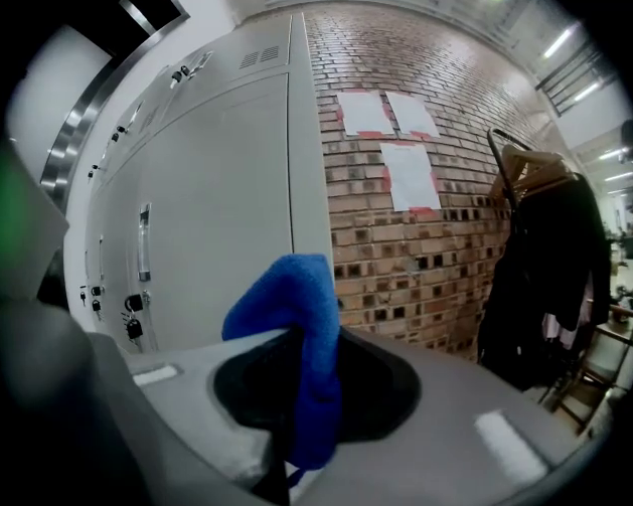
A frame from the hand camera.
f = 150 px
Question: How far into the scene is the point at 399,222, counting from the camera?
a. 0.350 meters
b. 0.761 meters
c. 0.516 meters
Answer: c. 0.516 meters

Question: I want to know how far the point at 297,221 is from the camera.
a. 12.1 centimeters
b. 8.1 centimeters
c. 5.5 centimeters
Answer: a. 12.1 centimeters

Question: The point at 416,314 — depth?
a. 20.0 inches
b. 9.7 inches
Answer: a. 20.0 inches

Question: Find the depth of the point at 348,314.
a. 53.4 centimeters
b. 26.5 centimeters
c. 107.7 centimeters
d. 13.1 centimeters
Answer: a. 53.4 centimeters

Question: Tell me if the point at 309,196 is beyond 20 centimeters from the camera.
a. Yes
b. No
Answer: b. No

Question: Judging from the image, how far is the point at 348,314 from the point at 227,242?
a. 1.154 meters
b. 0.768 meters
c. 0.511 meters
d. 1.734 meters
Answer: c. 0.511 meters

